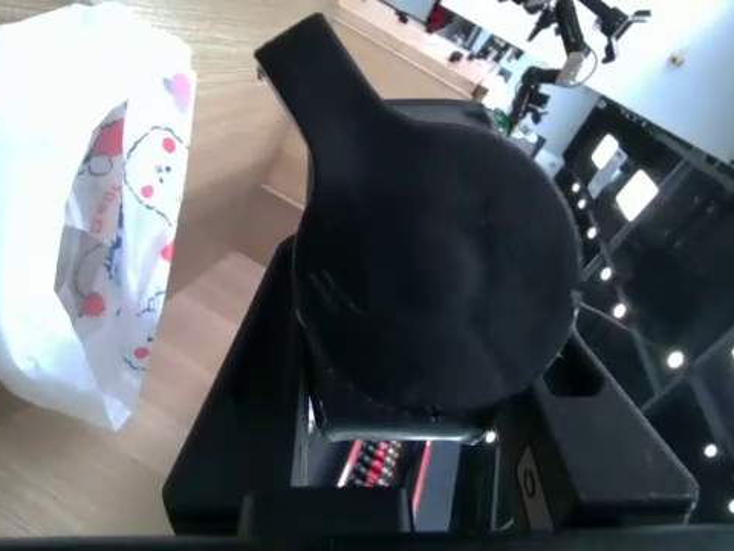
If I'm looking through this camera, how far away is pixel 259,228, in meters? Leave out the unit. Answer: 0.851
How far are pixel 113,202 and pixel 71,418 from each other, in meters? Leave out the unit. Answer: 0.262
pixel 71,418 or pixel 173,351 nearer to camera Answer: pixel 71,418
